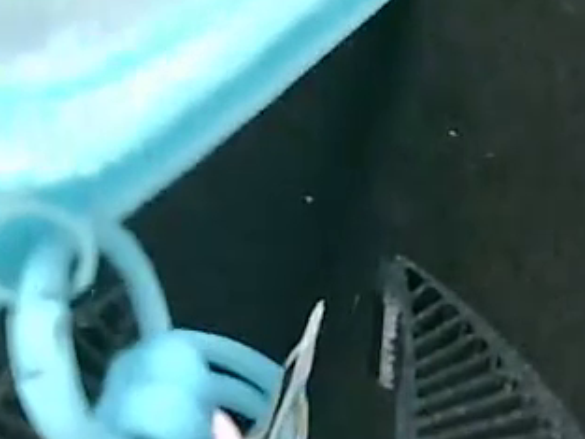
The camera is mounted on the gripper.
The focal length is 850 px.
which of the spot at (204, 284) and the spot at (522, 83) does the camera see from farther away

the spot at (522, 83)

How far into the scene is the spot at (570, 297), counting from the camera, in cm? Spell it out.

twenty centimetres

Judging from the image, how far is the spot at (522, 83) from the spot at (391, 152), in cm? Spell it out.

four centimetres

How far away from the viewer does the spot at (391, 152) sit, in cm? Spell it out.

twenty-one centimetres

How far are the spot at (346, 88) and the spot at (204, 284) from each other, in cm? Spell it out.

six centimetres

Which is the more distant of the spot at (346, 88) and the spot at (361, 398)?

the spot at (346, 88)

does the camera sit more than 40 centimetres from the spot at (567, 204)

nope

